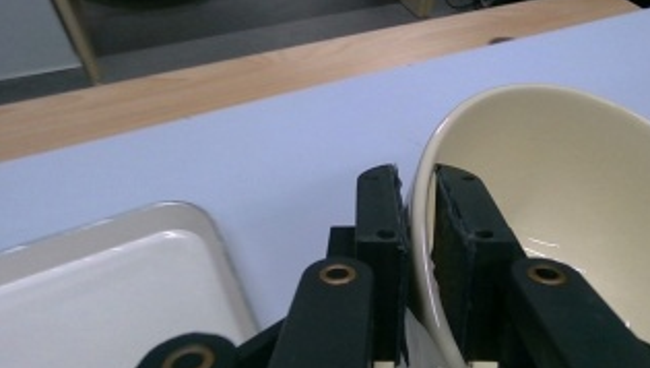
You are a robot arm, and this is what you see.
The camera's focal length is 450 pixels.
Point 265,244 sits 10.9in from the camera.
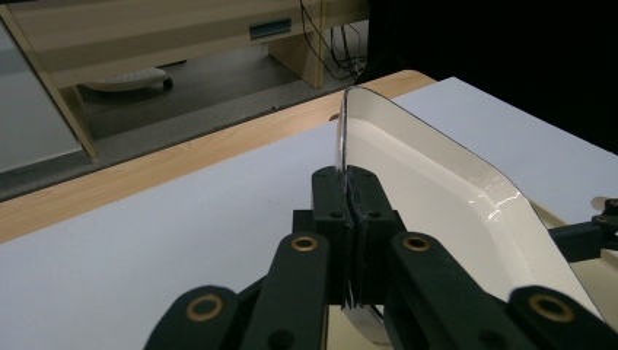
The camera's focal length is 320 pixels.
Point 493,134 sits 18.6in from the camera.
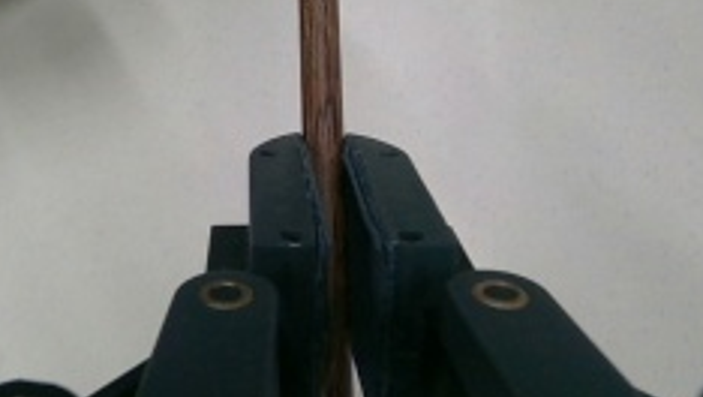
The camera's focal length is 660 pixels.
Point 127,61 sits 8.0in from the camera.
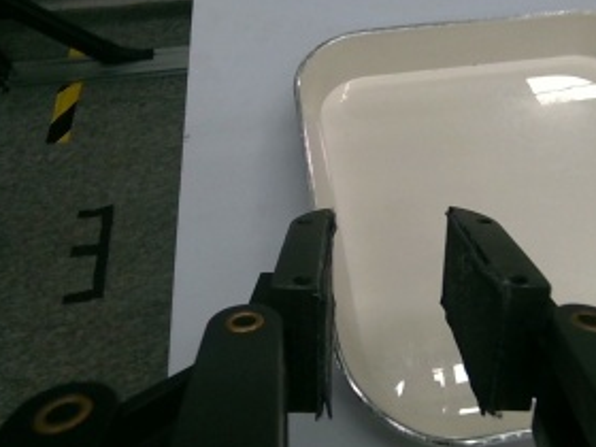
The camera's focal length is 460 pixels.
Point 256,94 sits 7.7in from the camera.
